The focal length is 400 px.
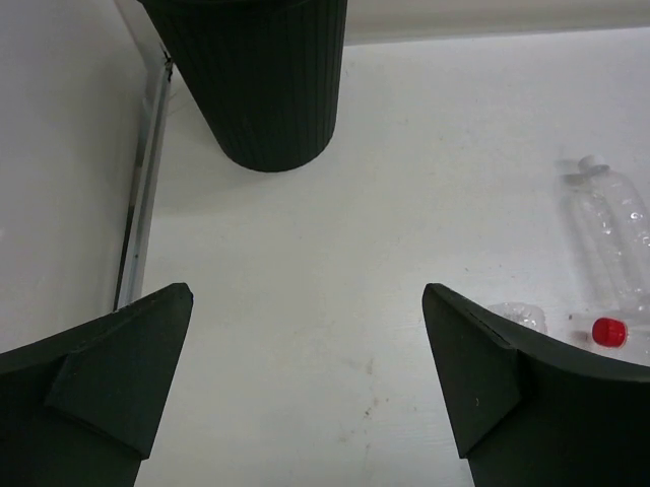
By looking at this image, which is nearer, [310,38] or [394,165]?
[310,38]

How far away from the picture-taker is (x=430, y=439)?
42.8 centimetres

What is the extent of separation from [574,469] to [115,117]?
0.691 metres

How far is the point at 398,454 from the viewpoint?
0.424 meters

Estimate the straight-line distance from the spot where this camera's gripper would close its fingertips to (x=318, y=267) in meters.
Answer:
0.364

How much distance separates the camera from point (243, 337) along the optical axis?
0.481m

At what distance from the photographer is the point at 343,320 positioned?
48.5 centimetres

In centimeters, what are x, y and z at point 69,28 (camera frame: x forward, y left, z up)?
(50.1, 32.9, 28.1)

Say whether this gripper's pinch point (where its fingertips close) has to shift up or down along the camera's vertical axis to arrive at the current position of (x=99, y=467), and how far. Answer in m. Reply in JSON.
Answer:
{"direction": "down", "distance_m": 0.032}

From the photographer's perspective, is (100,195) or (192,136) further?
(192,136)

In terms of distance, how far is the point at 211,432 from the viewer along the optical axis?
439mm

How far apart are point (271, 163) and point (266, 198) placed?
4.8 cm

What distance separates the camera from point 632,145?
0.573m

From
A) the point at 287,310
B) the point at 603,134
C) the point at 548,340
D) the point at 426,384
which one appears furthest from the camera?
the point at 603,134

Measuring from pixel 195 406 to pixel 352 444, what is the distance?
18.3cm

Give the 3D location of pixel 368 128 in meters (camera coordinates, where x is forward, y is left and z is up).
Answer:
(0.602, -0.062, 0.183)

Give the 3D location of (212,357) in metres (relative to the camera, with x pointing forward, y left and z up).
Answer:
(0.472, 0.137, -0.129)

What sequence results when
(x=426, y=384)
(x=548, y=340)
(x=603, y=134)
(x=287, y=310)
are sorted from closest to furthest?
(x=548, y=340), (x=426, y=384), (x=287, y=310), (x=603, y=134)

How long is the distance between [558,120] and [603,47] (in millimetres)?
190

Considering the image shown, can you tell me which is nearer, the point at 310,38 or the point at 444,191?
the point at 310,38

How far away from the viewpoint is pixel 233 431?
1.440ft

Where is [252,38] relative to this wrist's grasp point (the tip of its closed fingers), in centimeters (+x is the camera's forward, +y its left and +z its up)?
(20.1, 6.1, 20.4)

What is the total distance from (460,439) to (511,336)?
0.135 ft

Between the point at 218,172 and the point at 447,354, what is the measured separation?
1.690 ft

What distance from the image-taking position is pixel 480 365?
99 millimetres

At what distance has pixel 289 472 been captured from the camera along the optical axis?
16.56 inches

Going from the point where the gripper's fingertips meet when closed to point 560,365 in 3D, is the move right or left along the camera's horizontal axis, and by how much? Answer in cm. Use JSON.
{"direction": "right", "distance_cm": 4.8}
